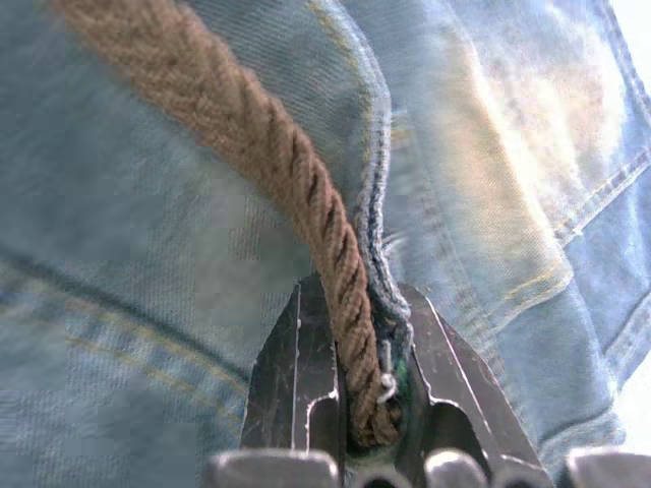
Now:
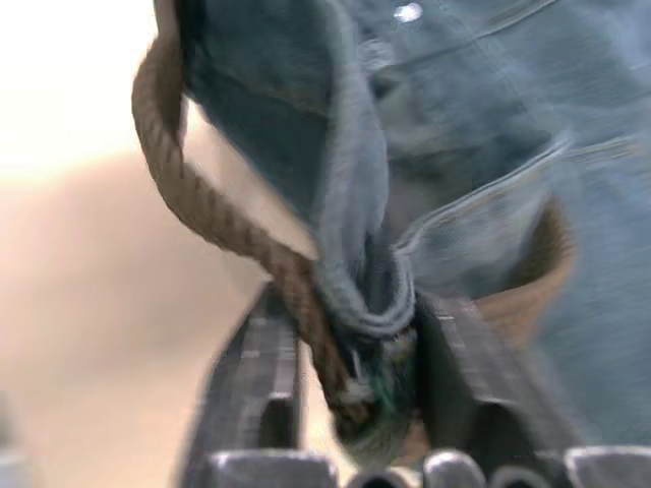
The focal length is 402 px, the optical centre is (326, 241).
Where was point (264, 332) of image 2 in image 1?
on the gripper
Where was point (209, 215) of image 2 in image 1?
moved
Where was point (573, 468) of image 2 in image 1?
on the gripper
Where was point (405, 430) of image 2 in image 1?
on the gripper
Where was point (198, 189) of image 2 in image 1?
moved
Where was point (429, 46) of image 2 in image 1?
out of view
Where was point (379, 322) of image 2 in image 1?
moved
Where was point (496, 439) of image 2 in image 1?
on the gripper
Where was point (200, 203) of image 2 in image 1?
moved
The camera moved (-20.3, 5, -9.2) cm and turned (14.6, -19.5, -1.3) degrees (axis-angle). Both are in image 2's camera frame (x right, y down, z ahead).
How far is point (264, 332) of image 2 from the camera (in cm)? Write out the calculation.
Match in image 1: it moves with the camera, so can't triangulate
Depth by eye ≈ 6.7 cm
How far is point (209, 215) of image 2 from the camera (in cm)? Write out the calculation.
Match in image 1: it moved, so can't triangulate
Depth by eye ≈ 7.7 cm
